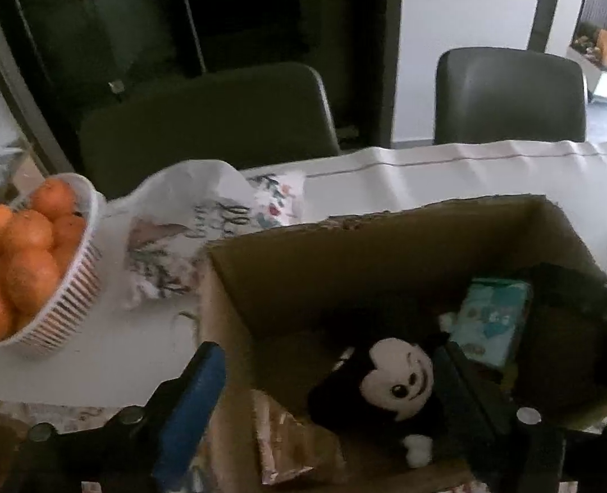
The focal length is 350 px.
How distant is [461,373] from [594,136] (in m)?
2.654

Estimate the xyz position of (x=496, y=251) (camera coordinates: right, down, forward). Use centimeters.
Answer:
(14.6, 0.3, 23.3)

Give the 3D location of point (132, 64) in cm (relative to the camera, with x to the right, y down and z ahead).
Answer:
(-69.1, -72.3, 111.9)

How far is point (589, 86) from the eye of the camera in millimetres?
1609

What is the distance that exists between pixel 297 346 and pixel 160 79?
52.13 inches

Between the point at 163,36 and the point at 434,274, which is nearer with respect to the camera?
the point at 434,274

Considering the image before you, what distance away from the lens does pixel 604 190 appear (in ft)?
1.273

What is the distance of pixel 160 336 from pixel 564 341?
367 millimetres

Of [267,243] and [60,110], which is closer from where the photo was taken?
[267,243]

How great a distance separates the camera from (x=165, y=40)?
1.070 metres

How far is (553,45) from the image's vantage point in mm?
1870

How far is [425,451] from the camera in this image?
20.3cm

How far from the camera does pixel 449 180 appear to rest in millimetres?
417

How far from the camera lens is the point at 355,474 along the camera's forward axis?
227 mm

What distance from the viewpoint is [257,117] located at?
1.426ft

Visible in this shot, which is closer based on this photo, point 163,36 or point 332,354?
point 332,354

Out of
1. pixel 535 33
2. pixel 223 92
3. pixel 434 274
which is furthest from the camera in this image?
pixel 535 33

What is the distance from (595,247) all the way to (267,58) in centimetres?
134.6

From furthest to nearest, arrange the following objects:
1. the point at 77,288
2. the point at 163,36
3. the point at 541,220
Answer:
the point at 163,36
the point at 77,288
the point at 541,220

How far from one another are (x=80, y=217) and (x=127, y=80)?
43.19 inches

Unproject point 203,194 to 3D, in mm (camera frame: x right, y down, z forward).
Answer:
(-97, -51, 324)

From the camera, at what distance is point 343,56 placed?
4.380ft

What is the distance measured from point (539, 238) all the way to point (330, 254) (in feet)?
0.512
